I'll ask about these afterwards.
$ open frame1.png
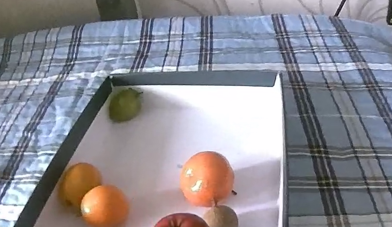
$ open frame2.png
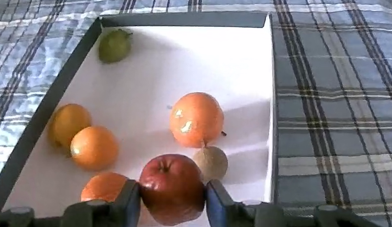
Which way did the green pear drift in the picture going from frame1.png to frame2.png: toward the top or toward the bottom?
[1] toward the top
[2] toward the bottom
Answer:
1
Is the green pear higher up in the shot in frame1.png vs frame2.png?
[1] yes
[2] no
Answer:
2
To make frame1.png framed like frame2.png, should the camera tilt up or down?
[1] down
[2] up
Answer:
1
